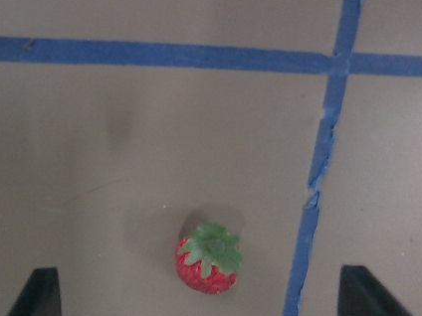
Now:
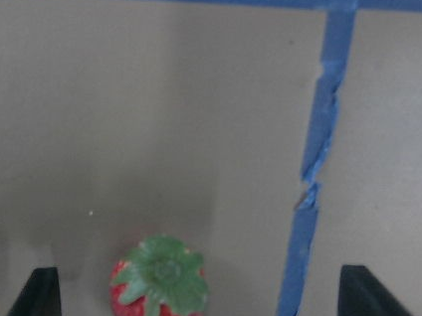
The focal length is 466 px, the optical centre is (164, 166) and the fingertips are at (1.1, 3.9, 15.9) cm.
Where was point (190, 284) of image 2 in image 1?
[231, 255]
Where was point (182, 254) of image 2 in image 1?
[225, 235]
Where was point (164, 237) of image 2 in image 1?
[213, 224]
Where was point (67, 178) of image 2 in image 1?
[151, 182]
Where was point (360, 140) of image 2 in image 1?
[350, 161]
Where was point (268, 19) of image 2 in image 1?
[288, 80]
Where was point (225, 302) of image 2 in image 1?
[251, 274]
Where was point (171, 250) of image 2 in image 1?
[218, 232]
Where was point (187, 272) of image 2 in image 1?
[229, 247]
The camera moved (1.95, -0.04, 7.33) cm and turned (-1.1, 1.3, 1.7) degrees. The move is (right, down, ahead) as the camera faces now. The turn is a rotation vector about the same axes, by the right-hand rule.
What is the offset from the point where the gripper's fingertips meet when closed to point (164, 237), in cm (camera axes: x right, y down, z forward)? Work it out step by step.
Match in image 1: (213, 224)
Lens distortion: small
Without the rotation = (213, 224) rotated by (1.1, -1.3, -1.7) degrees = (204, 214)
Disparity in x = 204 - 164 = 40 px
Pixels from centre = 204 - 164 = 40 px
Depth = (focal length * move right - pixels from centre * move ahead) / disparity = (466 * 1.95 - 40 * 7.33) / 40 = (908.7 - 293.2) / 40 = 615.5 / 40 = 15.4 cm
Right of the camera = (x - centre x) * depth / focal length = (164 - 164) * 15.4 / 466 = 0.0 cm
Down from the camera = (y - centre y) * depth / focal length = (237 - 166) * 15.4 / 466 = 2.3 cm
Offset = (right, down, depth) - fingertips = (0.0, 2.3, 15.4) - (1.1, 3.9, 15.9) = (-1.1, -1.6, -0.5) cm
Would the fingertips close on that exact spot? maybe
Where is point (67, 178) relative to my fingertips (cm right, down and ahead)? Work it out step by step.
Match in image 1: (151, 182)
Lens distortion: small
Without the rotation = (151, 182) rotated by (1.1, -1.3, -1.7) degrees = (141, 174)
Disparity in x = 141 - 67 = 74 px
Pixels from centre = 141 - 164 = -23 px
Depth = (focal length * move right - pixels from centre * move ahead) / disparity = (466 * 1.95 - (-23) * 7.33) / 74 = (908.7 - (-168.59)) / 74 = 1077.29 / 74 = 14.6 cm
Right of the camera = (x - centre x) * depth / focal length = (67 - 164) * 14.6 / 466 = -3.0 cm
Down from the camera = (y - centre y) * depth / focal length = (178 - 166) * 14.6 / 466 = 0.4 cm
Offset = (right, down, depth) - fingertips = (-3.0, 0.4, 14.6) - (1.1, 3.9, 15.9) = (-4.1, -3.5, -1.3) cm
Would the fingertips close on that exact spot? no
